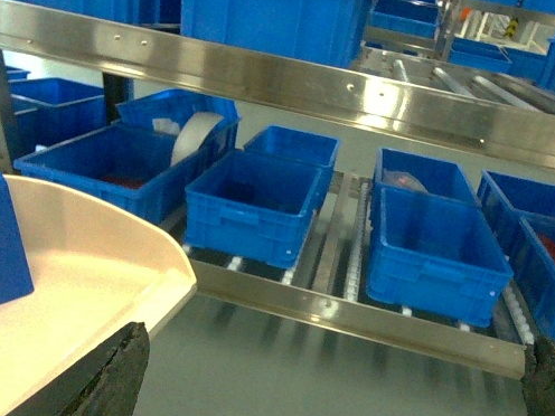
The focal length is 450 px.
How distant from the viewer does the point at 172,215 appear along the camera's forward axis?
4.481ft

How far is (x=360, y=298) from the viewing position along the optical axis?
1260 mm

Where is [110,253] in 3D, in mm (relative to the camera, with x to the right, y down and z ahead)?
(-115, 31, 313)

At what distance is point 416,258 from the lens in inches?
42.07

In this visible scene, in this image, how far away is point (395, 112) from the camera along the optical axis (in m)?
0.850

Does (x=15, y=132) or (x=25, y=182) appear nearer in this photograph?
(x=25, y=182)

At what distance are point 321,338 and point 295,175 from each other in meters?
0.552

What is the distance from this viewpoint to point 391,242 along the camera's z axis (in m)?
1.486

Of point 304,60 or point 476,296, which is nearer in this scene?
point 304,60

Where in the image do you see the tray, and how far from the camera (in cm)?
(95, 270), 30.7 cm

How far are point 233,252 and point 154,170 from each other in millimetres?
551

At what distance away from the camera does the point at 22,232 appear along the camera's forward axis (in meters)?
0.310

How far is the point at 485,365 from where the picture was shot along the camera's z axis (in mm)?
1082

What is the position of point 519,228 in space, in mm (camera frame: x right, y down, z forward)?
(782, 67, 1408)

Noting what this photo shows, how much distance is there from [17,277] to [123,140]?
4.553ft

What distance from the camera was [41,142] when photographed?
164.0cm

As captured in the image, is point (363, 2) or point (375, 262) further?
point (375, 262)

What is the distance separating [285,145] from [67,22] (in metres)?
1.129
